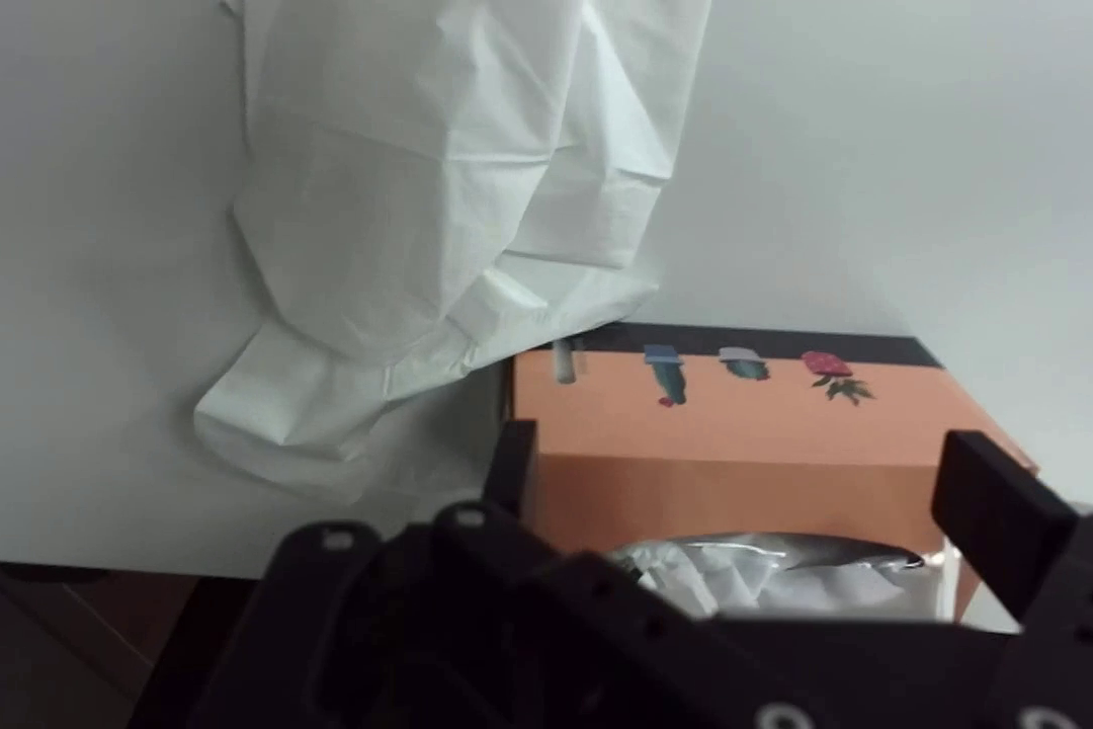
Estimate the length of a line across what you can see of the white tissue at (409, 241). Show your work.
Real size ≈ 19.0 cm
Endpoints: (242, 228), (631, 259)
Size in pixels = √((631 - 242)² + (259 - 228)²) = 390 px
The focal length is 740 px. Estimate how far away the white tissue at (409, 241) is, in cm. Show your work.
Depth = focal length · real size / size in pixels = 740 · 19.0 / 390 = 36.1 cm
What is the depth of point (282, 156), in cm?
34.1
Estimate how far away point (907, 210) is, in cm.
38.9
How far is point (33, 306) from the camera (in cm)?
36.7
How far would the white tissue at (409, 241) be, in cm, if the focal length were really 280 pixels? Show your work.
Depth = focal length · real size / size in pixels = 280 · 19.0 / 390 = 13.6 cm
